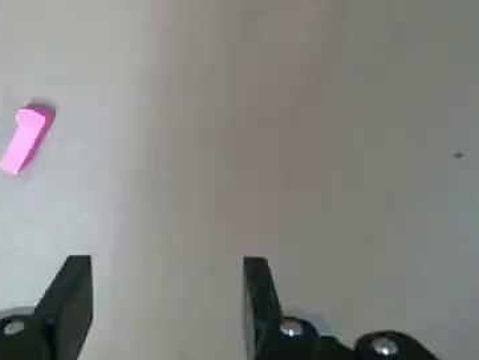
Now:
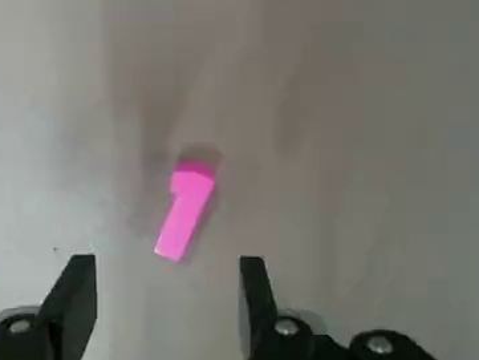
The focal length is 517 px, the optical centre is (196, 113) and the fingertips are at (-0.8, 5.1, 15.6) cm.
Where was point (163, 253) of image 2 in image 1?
[5, 167]
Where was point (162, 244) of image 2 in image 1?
[5, 160]
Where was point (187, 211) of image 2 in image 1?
[27, 138]
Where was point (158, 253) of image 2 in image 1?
[1, 166]
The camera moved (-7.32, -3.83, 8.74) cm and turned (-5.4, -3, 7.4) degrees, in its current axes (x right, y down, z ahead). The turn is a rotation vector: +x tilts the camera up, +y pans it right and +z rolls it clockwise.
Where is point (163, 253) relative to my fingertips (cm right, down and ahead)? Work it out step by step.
Match in image 1: (5, 167)
Lens distortion: small
Without the rotation = (5, 167) rotated by (5.4, 3, -7.4) degrees = (42, 139)
Disparity in x = 42 − 163 = -121 px
Pixels from centre = 42 − 196 = -154 px
Depth = (focal length × move right − pixels from centre × move ahead) ÷ disparity = (517 × (-7.32) − (-154) × 8.74) ÷ (-121) = (-3784.44 − (-1345.96)) ÷ (-121) = -2438.48 ÷ (-121) = 20.2 cm
Right of the camera = (x − centre x) × depth ÷ focal length = (163 − 196) × 20.2 ÷ 517 = -1.3 cm
Down from the camera = (y − centre y) × depth ÷ focal length = (253 − 113) × 20.2 ÷ 517 = 5.5 cm
Offset = (right, down, depth) − fingertips = (-1.3, 5.5, 20.2) − (-0.8, 5.1, 15.6) = (-0.5, 0.4, 4.6) cm
Is that point where the fingertips would close? no
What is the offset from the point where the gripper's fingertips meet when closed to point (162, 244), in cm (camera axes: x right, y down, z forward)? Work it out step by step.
Match in image 1: (5, 160)
Lens distortion: small
Without the rotation = (5, 160) rotated by (5.4, 3, -7.4) degrees = (41, 133)
Disparity in x = 41 − 162 = -121 px
Pixels from centre = 41 − 196 = -155 px
Depth = (focal length × move right − pixels from centre × move ahead) ÷ disparity = (517 × (-7.32) − (-155) × 8.74) ÷ (-121) = (-3784.44 − (-1354.7)) ÷ (-121) = -2429.74 ÷ (-121) = 20.1 cm
Right of the camera = (x − centre x) × depth ÷ focal length = (162 − 196) × 20.1 ÷ 517 = -1.3 cm
Down from the camera = (y − centre y) × depth ÷ focal length = (244 − 113) × 20.1 ÷ 517 = 5.1 cm
Offset = (right, down, depth) − fingertips = (-1.3, 5.1, 20.1) − (-0.8, 5.1, 15.6) = (-0.5, 0.0, 4.5) cm
Is that point where the fingertips would close? no
